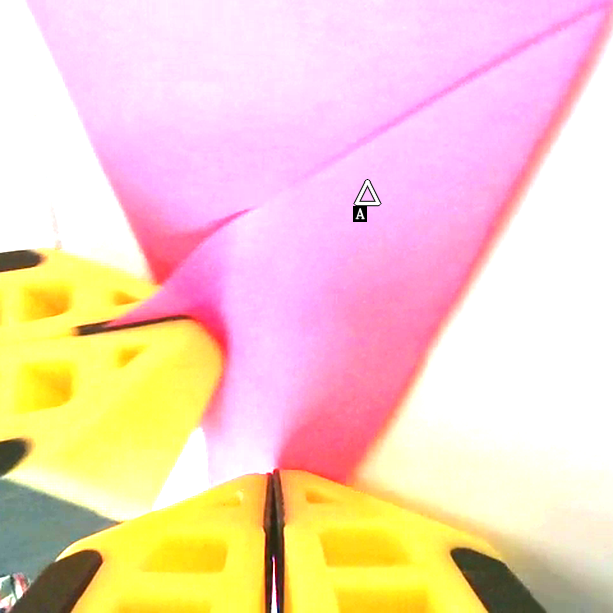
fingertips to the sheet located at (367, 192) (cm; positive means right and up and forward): 1, 6, 0
